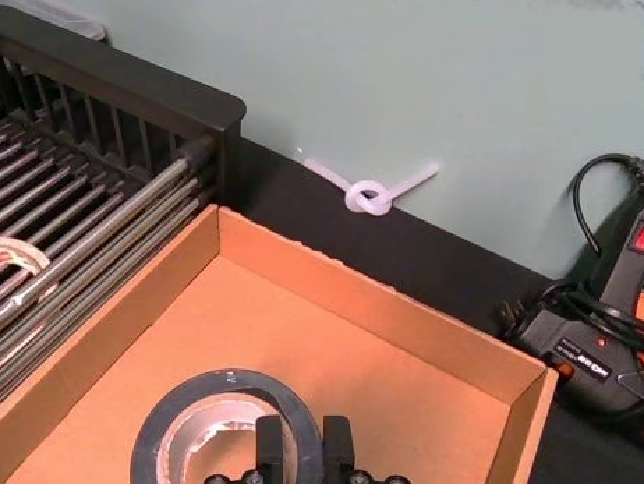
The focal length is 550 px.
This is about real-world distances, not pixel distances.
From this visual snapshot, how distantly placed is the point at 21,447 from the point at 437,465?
0.634ft

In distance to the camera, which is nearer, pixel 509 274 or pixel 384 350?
pixel 384 350

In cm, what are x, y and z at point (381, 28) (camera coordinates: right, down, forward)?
(3.3, -12.0, 31.7)

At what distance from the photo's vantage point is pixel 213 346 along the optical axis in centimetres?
29.4

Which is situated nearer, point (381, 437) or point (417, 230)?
point (381, 437)

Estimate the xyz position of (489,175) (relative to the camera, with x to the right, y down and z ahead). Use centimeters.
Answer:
(9.9, -3.9, 33.4)

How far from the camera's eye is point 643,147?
0.916ft

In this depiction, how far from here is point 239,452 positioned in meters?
0.246

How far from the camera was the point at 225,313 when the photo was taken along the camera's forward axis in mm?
311

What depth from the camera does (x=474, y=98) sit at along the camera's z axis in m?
0.312

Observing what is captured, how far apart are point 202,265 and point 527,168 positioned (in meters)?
0.196

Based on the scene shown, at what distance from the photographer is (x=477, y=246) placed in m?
0.370

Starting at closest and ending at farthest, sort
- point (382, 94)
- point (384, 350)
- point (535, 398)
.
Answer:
point (535, 398) < point (384, 350) < point (382, 94)

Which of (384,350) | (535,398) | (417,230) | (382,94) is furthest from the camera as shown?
(417,230)

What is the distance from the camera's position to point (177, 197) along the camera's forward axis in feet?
0.943

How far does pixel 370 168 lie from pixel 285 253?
107 millimetres

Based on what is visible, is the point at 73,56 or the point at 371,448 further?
the point at 73,56

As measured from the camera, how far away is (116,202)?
0.352 meters

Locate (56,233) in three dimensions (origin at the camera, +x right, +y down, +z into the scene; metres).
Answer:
(-0.167, -0.005, 0.335)

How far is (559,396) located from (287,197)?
20.9 centimetres

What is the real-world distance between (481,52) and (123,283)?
0.221 meters

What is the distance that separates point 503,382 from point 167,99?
0.765ft

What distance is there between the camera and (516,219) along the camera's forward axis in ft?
1.125
